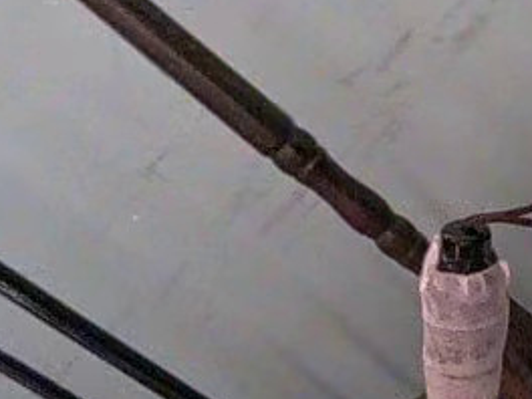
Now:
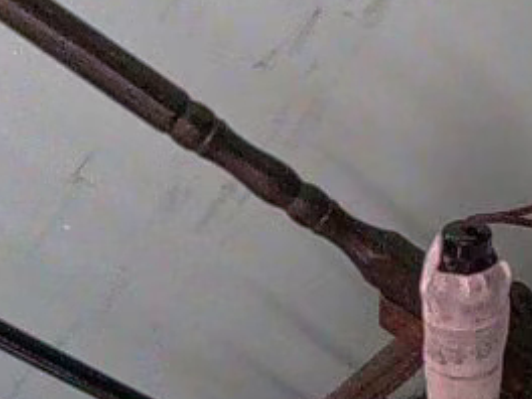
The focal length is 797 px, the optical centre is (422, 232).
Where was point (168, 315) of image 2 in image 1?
[222, 310]
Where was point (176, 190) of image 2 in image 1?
[246, 192]
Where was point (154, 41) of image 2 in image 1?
[243, 48]
